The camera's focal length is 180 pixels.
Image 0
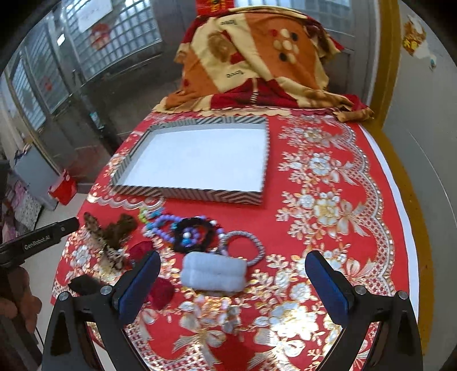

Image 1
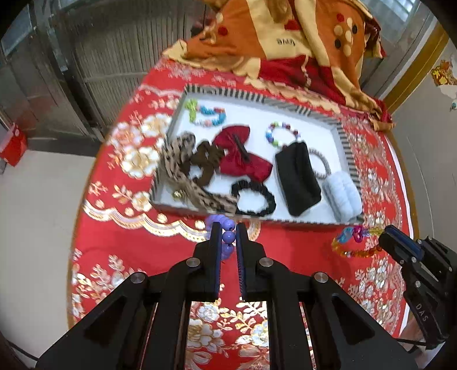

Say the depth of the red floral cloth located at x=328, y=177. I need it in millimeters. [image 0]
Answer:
300
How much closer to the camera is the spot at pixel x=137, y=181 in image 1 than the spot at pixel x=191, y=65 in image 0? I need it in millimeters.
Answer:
244
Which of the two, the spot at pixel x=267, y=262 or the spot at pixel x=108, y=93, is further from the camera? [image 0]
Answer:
spot at pixel x=108, y=93
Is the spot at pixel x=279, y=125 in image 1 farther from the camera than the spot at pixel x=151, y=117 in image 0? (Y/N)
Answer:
N.
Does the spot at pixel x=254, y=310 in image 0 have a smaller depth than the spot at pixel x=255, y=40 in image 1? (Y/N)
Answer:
Y.
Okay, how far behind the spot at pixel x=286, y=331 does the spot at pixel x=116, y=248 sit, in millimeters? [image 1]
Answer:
159
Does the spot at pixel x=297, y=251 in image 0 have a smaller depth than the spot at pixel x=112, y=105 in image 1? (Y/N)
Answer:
Y.
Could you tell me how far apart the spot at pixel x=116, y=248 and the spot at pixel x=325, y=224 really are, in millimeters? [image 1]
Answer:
294
